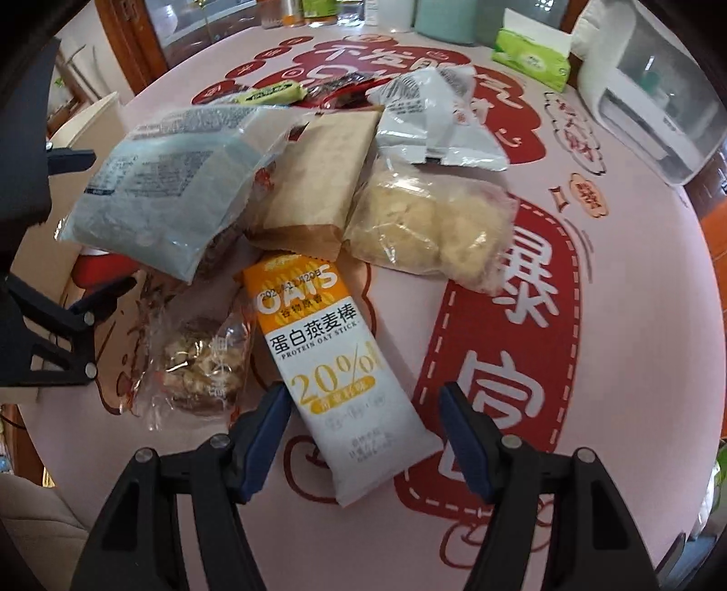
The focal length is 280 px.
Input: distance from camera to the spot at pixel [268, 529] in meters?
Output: Estimated at 0.11 m.
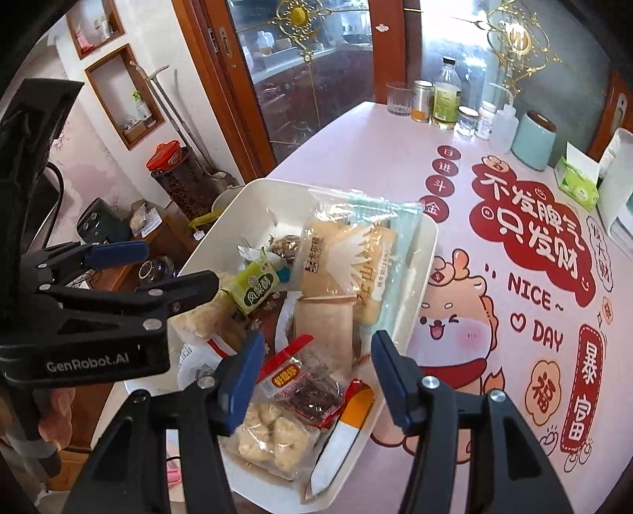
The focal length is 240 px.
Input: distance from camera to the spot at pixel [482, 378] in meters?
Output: Estimated at 0.22 m.
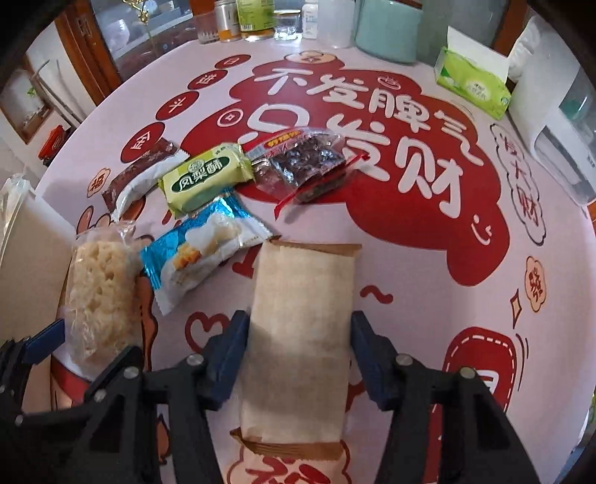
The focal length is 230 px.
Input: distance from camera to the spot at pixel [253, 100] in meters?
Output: Estimated at 0.20 m.
